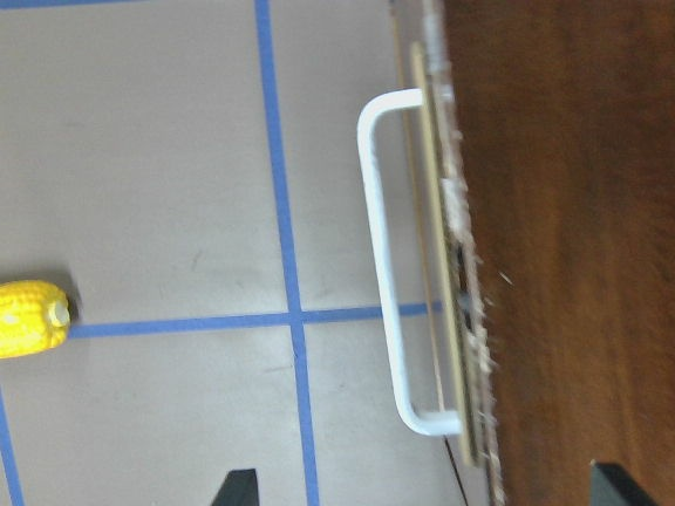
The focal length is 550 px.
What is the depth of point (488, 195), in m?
0.20
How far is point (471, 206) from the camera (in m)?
0.20
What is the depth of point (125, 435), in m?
0.45
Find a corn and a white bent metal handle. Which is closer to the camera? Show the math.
Corn: pixel (35, 316), depth: about 39.6 cm
White bent metal handle: pixel (443, 422), depth: about 32.6 cm
Comparison: 32.6 < 39.6
Closer to the camera: white bent metal handle
